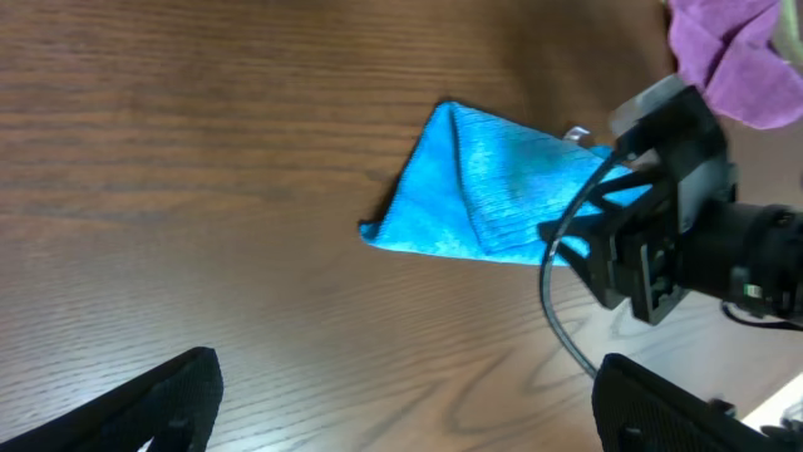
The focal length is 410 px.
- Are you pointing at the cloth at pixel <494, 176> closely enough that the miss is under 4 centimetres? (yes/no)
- No.
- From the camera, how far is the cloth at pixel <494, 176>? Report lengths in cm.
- Roughly 36.7 centimetres.
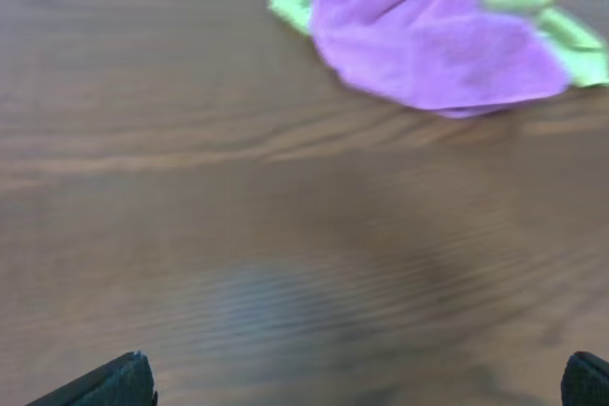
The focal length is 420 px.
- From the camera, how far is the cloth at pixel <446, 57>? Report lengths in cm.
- Roughly 35.2 centimetres.
